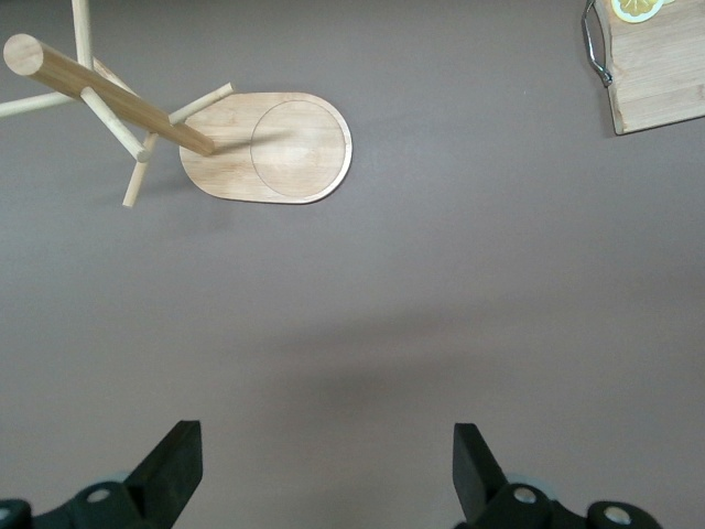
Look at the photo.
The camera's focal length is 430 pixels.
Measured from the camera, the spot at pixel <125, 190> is 21.6 in away.
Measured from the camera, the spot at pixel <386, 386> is 22.1 in away.
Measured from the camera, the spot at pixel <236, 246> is 21.7 in away.
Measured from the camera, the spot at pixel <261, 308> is 22.0 in away.
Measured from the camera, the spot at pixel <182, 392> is 22.5 in away.
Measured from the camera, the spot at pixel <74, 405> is 22.8 in away.
